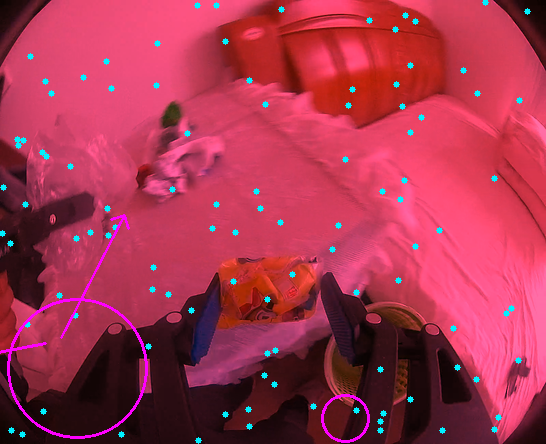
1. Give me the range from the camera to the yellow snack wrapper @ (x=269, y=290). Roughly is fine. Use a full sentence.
The z-distance from the camera to the yellow snack wrapper @ (x=269, y=290) is 93 millimeters.
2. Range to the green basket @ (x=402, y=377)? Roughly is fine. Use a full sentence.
In camera coordinates, the green basket @ (x=402, y=377) has a depth of 369 millimeters.
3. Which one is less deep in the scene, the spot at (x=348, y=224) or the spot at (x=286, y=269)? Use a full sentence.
Between the spot at (x=348, y=224) and the spot at (x=286, y=269), the one more in the foreground is the spot at (x=286, y=269).
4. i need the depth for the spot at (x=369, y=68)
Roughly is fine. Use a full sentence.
Looking through the camera, the spot at (x=369, y=68) is about 550 millimeters away.
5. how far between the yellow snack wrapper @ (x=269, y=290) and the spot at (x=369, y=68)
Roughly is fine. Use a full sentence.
The distance of the yellow snack wrapper @ (x=269, y=290) from the spot at (x=369, y=68) is about 835 millimeters.
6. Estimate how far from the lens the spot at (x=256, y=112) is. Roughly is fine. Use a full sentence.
The distance between the lens and the spot at (x=256, y=112) is 371 millimeters.
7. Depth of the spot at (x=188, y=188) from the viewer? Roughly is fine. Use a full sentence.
The range from the camera to the spot at (x=188, y=188) is 298 millimeters.
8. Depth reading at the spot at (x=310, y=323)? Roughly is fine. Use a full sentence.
The distance from the camera to the spot at (x=310, y=323) comes out to 350 millimeters.
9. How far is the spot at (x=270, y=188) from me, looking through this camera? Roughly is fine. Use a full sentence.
The camera depth at the spot at (x=270, y=188) is 268 millimeters.
